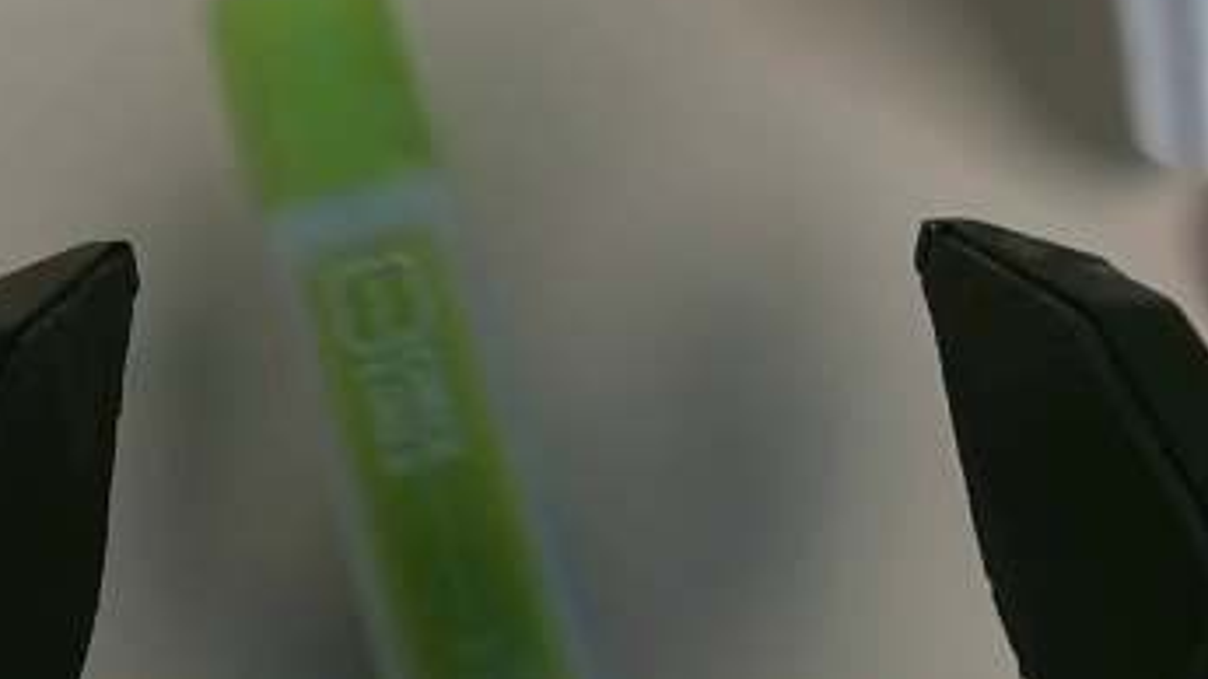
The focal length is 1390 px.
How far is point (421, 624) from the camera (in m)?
0.169
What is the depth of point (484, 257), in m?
0.184
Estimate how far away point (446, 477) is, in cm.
17.4
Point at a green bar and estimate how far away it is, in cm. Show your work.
Location: (390, 376)
Edge pixels: (328, 412), (487, 368)
Size in the image = sqrt((487 - 328)**2 + (412 - 368)**2) = 165 px
Real size ~ 2.1 cm
Depth = focal length * real size / size in the image = 1390 * 2.1 / 165 = 17.7 cm
